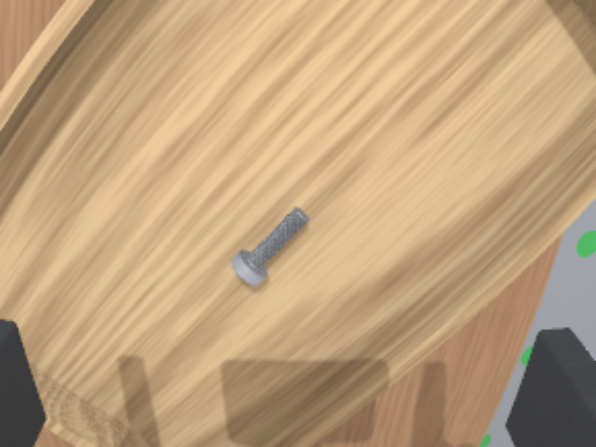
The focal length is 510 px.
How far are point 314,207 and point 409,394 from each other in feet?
0.31

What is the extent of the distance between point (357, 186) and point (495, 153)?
0.153 ft

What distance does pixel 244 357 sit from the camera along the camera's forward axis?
175 millimetres

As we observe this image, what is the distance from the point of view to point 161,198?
0.488ft

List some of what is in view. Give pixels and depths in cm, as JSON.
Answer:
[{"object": "tray", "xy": [260, 95], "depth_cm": 13.9}, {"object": "bolt", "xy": [262, 254], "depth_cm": 15.0}]

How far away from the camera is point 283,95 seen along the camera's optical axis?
14.0 cm

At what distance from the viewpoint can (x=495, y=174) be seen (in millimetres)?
156

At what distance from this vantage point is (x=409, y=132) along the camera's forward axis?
0.485ft

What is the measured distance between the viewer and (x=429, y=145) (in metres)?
0.15

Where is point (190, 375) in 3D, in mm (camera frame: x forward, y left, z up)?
(177, 39, -56)

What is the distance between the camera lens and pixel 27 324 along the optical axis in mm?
163

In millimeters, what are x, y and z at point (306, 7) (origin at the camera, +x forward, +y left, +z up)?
(130, -2, 59)

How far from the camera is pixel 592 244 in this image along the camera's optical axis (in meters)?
0.18
